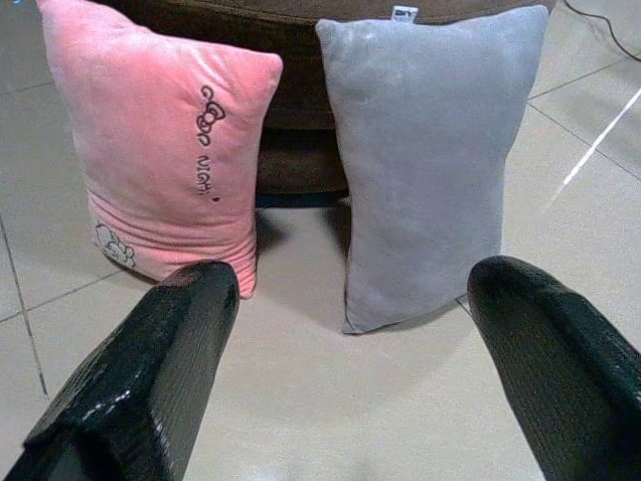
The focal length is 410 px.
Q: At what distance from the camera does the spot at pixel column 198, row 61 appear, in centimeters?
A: 40.5 centimeters
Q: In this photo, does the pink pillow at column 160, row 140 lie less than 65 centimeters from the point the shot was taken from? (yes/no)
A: yes
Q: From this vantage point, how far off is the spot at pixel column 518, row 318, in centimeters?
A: 8.3 centimeters
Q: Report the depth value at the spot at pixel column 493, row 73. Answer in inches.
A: 18.0 inches
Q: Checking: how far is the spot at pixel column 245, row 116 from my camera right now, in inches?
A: 16.9 inches
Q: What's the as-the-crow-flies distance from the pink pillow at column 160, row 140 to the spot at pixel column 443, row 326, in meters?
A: 0.484 meters
